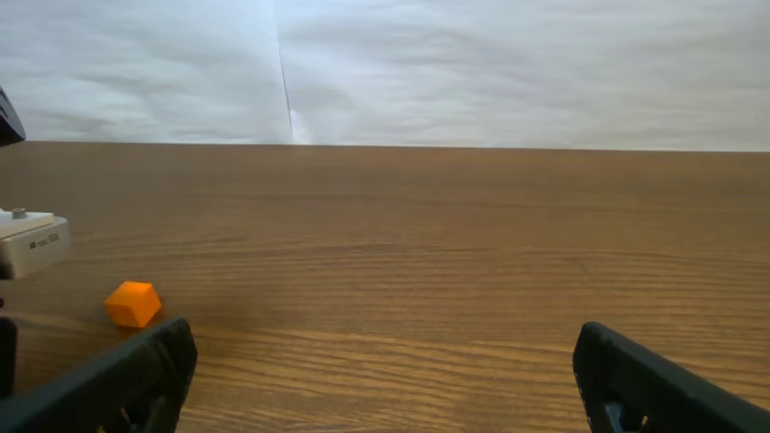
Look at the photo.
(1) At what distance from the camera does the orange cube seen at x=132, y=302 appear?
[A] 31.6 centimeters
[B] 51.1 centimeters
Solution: A
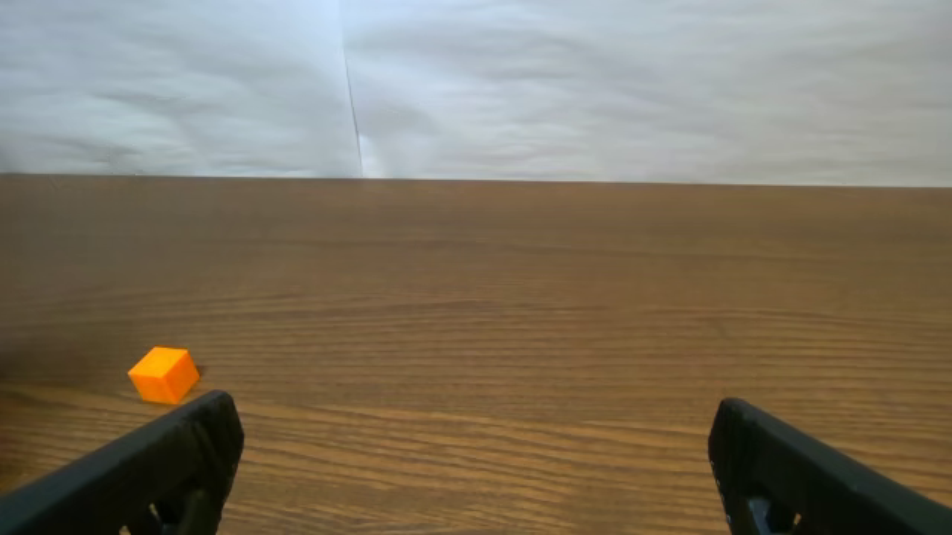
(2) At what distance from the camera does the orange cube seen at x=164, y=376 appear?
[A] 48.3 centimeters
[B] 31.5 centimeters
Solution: B
